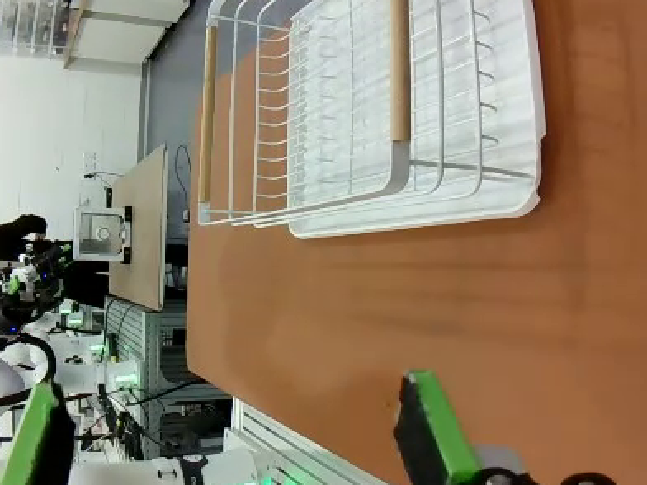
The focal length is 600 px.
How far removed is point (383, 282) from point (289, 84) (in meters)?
0.363

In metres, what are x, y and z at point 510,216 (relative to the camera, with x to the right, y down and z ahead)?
(0.153, -0.021, 0.472)

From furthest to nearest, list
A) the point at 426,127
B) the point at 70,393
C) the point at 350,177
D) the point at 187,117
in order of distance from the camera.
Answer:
the point at 187,117
the point at 70,393
the point at 350,177
the point at 426,127

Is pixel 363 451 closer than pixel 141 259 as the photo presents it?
Yes

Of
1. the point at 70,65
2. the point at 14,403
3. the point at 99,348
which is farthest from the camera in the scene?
the point at 70,65

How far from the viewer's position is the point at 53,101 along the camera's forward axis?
498.2cm

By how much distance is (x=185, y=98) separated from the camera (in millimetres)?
4355

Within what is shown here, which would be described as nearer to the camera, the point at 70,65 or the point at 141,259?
the point at 141,259

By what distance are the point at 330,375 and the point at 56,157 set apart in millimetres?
5027

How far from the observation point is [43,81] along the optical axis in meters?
4.934

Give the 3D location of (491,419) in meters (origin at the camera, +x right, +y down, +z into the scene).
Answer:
(0.142, 0.145, 0.472)

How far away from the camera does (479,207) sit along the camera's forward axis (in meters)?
0.495

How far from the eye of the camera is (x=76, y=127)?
16.761ft

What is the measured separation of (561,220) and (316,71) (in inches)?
17.31

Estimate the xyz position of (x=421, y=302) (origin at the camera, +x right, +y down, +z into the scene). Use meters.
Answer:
(0.095, 0.057, 0.568)

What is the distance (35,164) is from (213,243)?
4.544 m

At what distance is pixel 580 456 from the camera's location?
1.274ft

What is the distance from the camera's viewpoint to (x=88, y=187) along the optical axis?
5181 millimetres

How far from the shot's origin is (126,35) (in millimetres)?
4745

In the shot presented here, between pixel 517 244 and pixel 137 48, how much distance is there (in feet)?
16.917

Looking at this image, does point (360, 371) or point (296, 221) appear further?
point (296, 221)

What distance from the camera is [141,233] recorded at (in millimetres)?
2301

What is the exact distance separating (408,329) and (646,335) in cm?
26.2
